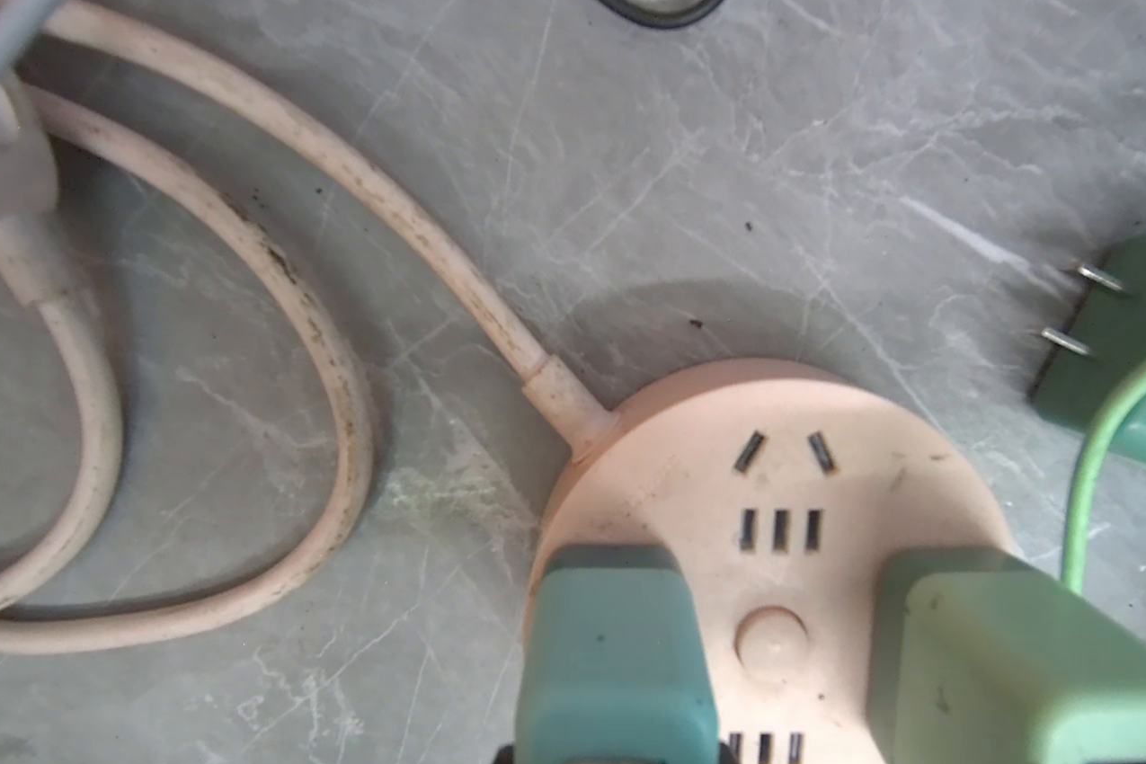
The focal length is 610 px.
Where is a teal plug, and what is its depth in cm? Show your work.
Position in the image: (615, 700)
Edge pixels: (515, 753), (718, 753)
Span in pixels = 718 − 515 = 203 px
Physical span ≈ 2.5 cm
Depth = focal length × physical span ÷ span in pixels = 610 × 2.5 ÷ 203 = 7.5 cm
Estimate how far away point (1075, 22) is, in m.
0.124
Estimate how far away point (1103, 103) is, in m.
0.127
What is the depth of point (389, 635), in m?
0.151
